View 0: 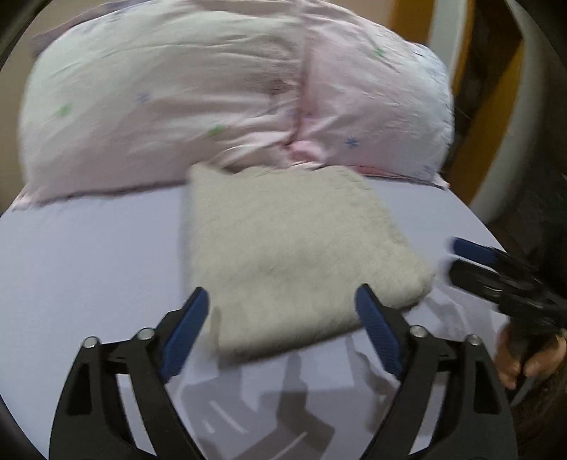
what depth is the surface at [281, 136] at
About 0.321 metres.
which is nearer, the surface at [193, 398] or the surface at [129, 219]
The surface at [193, 398].
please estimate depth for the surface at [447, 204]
About 0.428 metres.
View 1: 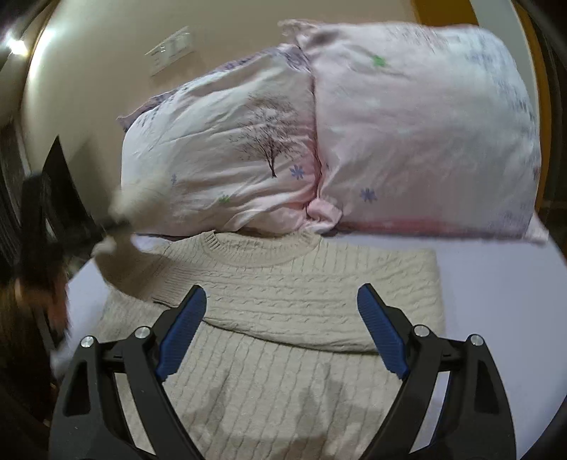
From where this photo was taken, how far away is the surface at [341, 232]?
About 0.345 metres.
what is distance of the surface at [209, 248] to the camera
About 0.355 metres.
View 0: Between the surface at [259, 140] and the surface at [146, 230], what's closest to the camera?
The surface at [146, 230].
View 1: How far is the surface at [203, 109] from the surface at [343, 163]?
About 0.270 metres.
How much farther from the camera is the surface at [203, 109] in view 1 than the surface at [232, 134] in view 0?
0.051 metres.
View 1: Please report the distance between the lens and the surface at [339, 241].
About 0.328 metres.
